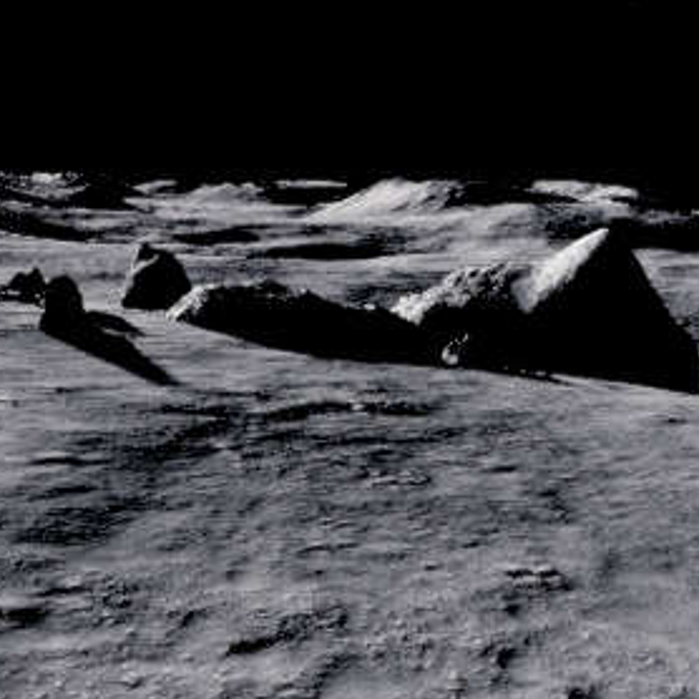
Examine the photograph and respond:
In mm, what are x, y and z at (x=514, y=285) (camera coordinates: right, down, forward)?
(7425, -2764, 37553)

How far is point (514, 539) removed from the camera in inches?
550

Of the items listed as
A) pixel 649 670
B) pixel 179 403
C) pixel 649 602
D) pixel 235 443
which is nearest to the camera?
pixel 649 670

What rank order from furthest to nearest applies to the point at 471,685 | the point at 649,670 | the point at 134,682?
1. the point at 649,670
2. the point at 471,685
3. the point at 134,682

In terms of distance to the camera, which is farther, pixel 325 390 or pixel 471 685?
pixel 325 390

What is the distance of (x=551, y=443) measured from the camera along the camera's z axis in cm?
1965

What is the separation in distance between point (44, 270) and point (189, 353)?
58845mm

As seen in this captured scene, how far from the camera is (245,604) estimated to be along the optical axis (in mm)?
10936

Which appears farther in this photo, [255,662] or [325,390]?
[325,390]

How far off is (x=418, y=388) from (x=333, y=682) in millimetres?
15083

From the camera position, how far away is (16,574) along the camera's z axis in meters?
11.2

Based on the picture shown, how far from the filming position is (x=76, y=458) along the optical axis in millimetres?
15789

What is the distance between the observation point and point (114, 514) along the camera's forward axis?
531 inches

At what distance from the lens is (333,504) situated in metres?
14.8

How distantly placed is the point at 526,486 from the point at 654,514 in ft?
8.03

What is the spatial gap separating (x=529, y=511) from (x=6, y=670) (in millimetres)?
9722

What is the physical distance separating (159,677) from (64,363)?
593 inches

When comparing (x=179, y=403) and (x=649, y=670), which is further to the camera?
(x=179, y=403)

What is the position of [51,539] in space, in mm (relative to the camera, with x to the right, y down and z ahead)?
(-4746, 3051, 12357)

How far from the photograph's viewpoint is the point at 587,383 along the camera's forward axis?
1152 inches

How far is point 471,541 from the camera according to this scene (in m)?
13.7

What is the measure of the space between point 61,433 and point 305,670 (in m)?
9.73

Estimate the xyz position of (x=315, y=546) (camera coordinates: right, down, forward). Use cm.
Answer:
(-59, 328, 1299)
